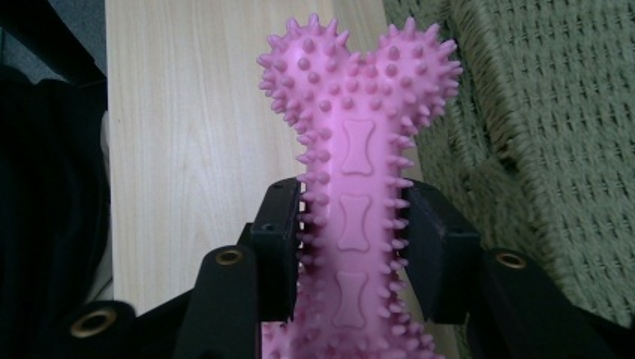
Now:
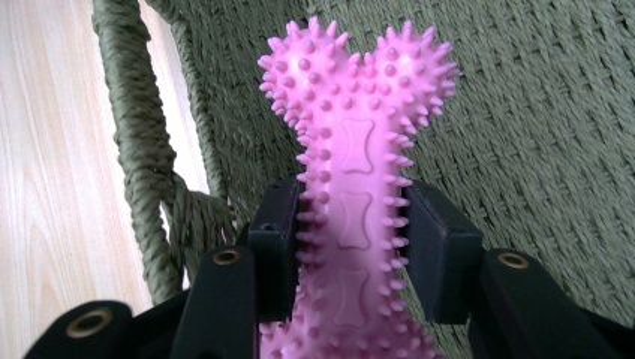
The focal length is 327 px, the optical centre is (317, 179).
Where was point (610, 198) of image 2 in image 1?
out of view
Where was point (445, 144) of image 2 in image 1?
[580, 169]
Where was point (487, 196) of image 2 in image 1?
[612, 215]
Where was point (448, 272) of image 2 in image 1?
on the gripper
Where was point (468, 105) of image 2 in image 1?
[600, 142]
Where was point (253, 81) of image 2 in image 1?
hidden
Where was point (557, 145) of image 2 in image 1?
out of view
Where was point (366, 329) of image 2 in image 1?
moved
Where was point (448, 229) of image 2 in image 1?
on the gripper
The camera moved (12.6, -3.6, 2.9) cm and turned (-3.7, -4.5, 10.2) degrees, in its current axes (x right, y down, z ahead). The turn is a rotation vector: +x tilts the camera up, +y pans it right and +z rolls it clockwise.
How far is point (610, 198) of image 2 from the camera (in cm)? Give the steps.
Same point in image 1: out of view, so can't triangulate
Depth: about 16.4 cm
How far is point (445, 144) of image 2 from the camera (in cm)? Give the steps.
Same point in image 1: (580, 169)
Lens distortion: small
With the camera's turn undone = (580, 169) rotated by (3.7, 4.5, -10.2) degrees = (619, 94)
Shift in x = 619 - 445 = 174 px
Pixels from centre = 619 - 317 = 302 px
Depth = (focal length * move right - pixels from centre * move ahead) / shift = (327 * 12.6 - 302 * 2.9) / 174 = (4120.2 - 875.8) / 174 = 3244.4 / 174 = 18.6 cm
